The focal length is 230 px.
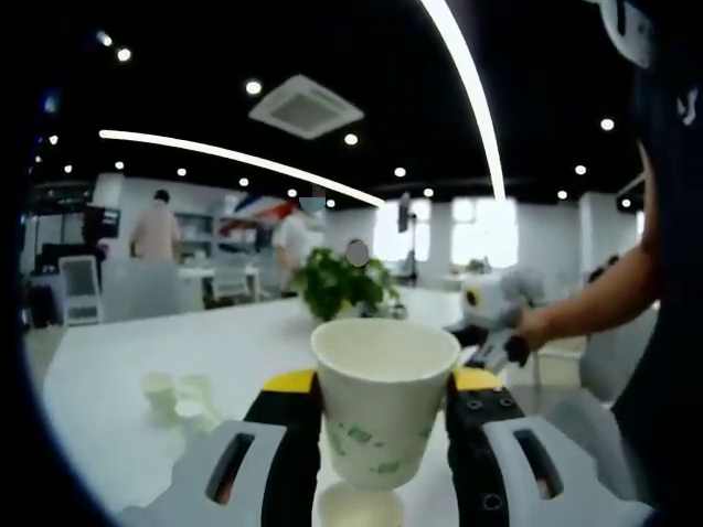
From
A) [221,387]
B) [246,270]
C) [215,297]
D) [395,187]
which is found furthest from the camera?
[395,187]

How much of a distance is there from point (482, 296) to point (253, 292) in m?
3.008

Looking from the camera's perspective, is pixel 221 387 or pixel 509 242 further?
pixel 509 242

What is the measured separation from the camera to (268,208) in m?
5.756

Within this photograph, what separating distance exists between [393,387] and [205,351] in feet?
2.309

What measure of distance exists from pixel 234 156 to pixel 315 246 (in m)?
2.700

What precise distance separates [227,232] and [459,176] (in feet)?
17.207

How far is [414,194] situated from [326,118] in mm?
3980

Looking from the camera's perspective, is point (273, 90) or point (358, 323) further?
point (273, 90)

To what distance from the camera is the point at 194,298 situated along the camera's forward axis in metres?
2.269

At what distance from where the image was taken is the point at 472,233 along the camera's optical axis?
4.842 m

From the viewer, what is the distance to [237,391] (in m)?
0.403

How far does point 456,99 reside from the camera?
2130 millimetres

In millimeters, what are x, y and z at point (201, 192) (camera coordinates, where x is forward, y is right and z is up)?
(4298, -3383, 1582)

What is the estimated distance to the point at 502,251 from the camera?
437.5cm

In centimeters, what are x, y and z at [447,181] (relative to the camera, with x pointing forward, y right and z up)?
(457.4, 204.0, 180.2)

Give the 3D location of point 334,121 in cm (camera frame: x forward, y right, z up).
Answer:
(224.3, -21.7, 155.0)

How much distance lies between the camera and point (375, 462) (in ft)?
0.270

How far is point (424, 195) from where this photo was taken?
5.532 m

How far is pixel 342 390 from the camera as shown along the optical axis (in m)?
0.080

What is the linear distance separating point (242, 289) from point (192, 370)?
8.330 feet

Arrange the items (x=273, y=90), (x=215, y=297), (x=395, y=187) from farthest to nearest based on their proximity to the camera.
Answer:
1. (x=395, y=187)
2. (x=215, y=297)
3. (x=273, y=90)

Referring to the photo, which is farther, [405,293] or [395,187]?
[395,187]
